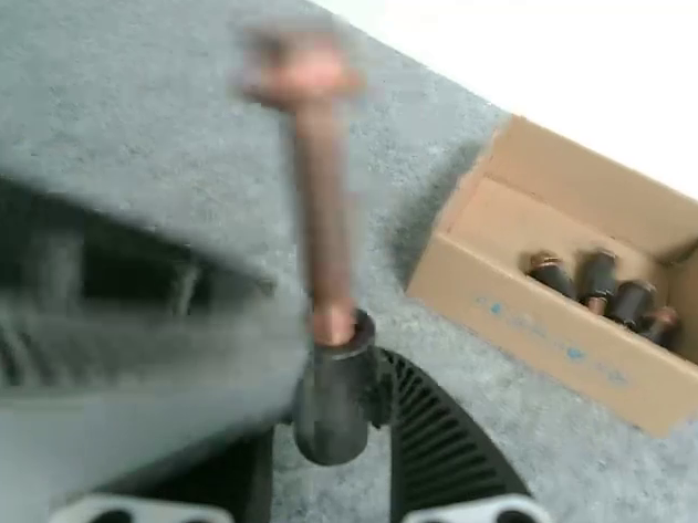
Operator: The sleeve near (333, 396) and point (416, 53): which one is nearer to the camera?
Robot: The sleeve near (333, 396)
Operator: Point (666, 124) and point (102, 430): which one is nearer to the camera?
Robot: Point (102, 430)
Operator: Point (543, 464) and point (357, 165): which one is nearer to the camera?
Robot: Point (543, 464)
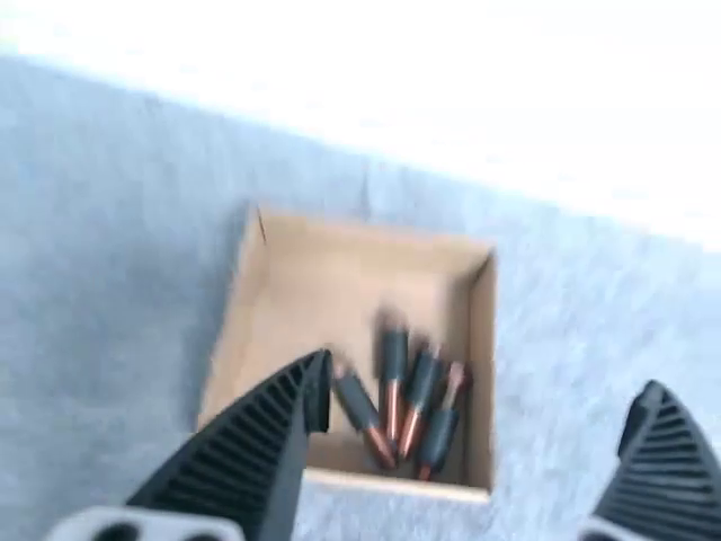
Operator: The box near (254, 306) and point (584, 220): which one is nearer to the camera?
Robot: The box near (254, 306)
